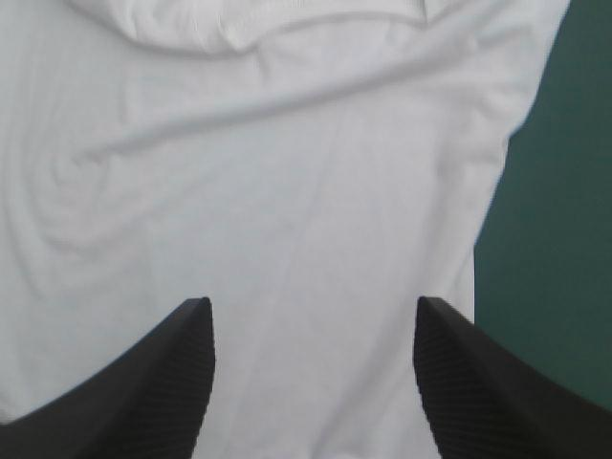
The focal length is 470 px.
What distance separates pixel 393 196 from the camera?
31.5cm

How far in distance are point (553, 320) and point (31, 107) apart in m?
0.42

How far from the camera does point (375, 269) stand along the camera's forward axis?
12.26 inches

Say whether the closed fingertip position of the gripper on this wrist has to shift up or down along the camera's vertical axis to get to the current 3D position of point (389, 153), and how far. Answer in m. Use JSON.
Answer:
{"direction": "up", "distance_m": 0.069}

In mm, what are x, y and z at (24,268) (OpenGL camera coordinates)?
(-214, -47, -364)

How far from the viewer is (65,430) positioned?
0.216 feet

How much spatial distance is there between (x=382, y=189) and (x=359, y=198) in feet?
0.06

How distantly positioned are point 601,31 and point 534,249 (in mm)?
151

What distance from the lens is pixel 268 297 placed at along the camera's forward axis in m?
0.32

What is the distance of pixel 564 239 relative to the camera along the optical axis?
297 mm

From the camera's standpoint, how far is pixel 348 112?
1.094 ft

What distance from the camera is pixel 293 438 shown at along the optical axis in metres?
0.31

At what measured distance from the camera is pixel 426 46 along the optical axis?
1.100 feet

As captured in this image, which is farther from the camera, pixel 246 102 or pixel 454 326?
pixel 246 102

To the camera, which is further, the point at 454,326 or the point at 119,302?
the point at 119,302

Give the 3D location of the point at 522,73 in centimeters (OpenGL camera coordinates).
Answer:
(14.4, 8.9, -31.7)

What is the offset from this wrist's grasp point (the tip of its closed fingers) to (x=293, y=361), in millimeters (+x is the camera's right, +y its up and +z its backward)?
(-9, -71, -193)

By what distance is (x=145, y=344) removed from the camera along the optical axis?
0.09 m

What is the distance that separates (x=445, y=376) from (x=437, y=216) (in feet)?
0.73

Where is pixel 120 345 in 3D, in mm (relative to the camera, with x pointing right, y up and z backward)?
(-132, -99, -340)

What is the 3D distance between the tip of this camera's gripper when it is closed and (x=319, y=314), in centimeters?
20.0

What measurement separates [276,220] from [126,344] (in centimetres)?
14.0

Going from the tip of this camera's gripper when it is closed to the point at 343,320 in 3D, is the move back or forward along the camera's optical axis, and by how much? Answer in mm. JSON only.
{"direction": "forward", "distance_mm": 194}

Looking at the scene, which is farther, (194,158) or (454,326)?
(194,158)

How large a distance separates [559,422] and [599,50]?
31.7 centimetres
